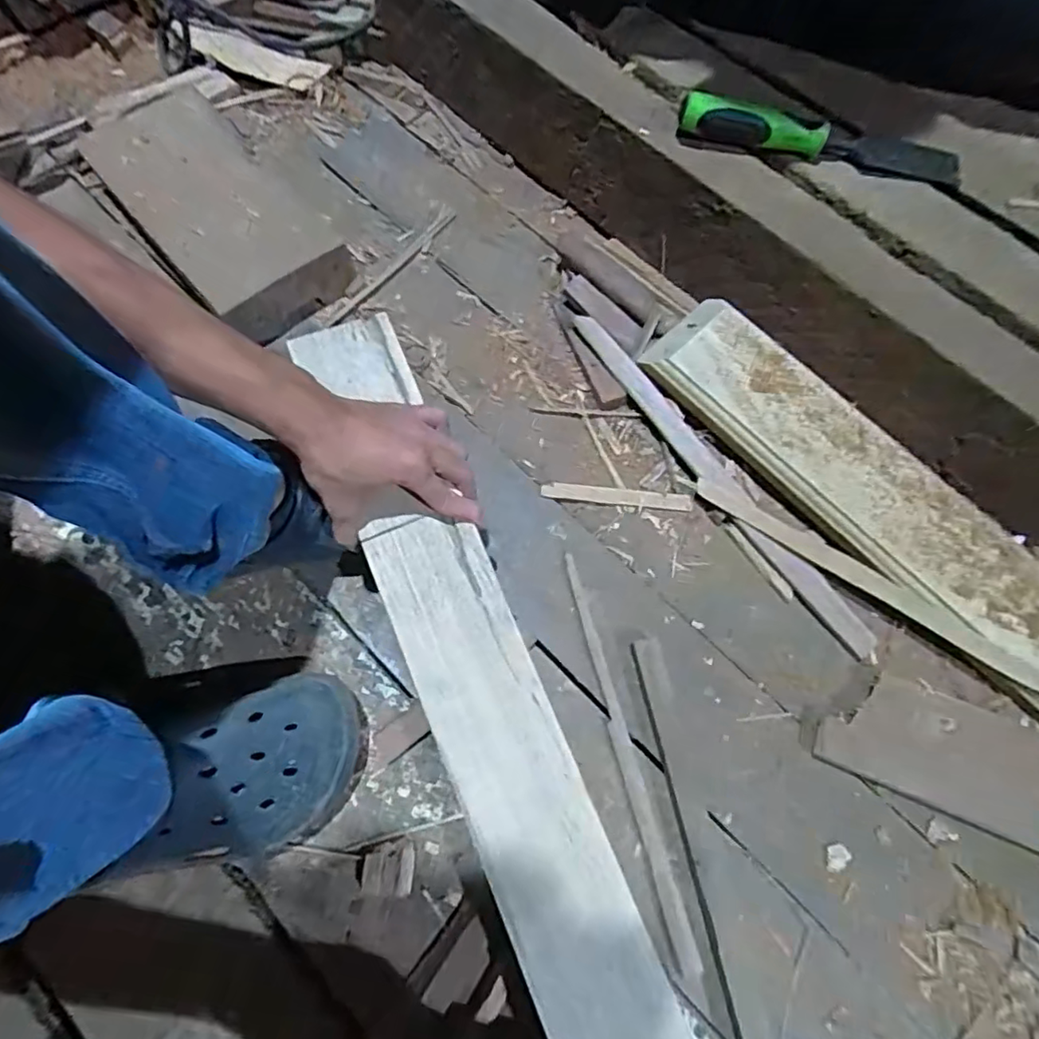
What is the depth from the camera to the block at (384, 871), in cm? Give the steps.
Opposite edges: (399, 839), (399, 898)
Actual span parallel to the image plane ≈ 4.4 cm
Span in pixels = 898 - 839 = 59 px
Focal length ≈ 580 px
Distance from the camera = focal length * actual span / span in pixels = 580 * 4.4 / 59 = 43.3 cm
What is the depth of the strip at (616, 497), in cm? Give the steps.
Opposite edges: (539, 490), (692, 504)
Actual span parallel to the image plane ≈ 14.4 cm
Span in pixels = sqrt((692 - 539)^2 + (504 - 490)^2) = 154 px
Distance from the camera = focal length * actual span / span in pixels = 580 * 14.4 / 154 = 54.2 cm
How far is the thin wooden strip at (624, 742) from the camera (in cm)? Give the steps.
Opposite edges: (566, 562), (696, 984)
Actual span parallel to the image plane ≈ 35.9 cm
Span in pixels = sqrt((696 - 566)^2 + (984 - 562)^2) = 442 px
Distance from the camera = focal length * actual span / span in pixels = 580 * 35.9 / 442 = 47.1 cm
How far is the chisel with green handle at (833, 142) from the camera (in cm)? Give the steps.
Opposite edges: (677, 114), (960, 182)
Actual span parallel to the image plane ≈ 25.7 cm
Span in pixels = sqrt((960 - 677)^2 + (182 - 114)^2) = 291 px
Distance from the camera = focal length * actual span / span in pixels = 580 * 25.7 / 291 = 51.2 cm
